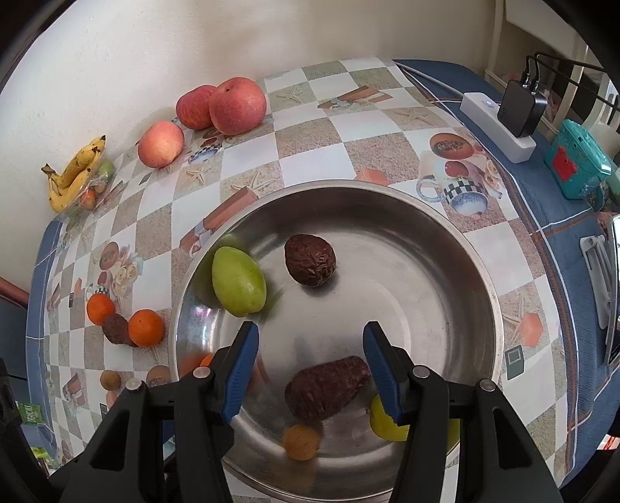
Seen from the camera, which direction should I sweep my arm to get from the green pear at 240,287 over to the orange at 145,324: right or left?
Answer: left
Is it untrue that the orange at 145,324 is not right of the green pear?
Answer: no
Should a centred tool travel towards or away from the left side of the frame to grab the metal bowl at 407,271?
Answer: away from
